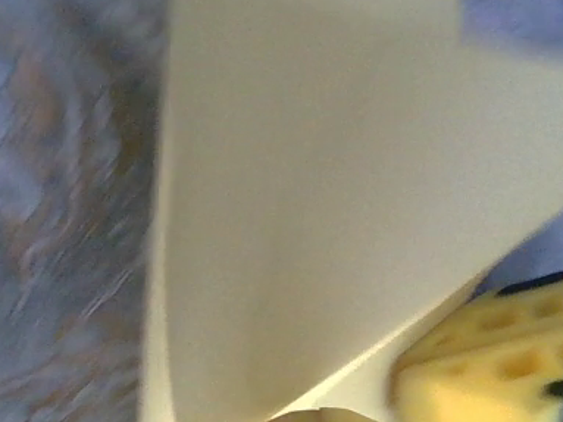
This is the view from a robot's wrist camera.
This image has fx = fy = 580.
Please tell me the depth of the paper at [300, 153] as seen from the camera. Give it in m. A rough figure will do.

0.10

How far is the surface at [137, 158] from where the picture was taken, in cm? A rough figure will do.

8

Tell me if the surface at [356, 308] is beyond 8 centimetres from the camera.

Yes

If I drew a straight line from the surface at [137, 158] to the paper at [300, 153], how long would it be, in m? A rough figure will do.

0.03

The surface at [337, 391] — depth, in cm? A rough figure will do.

12

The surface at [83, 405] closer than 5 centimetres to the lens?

No

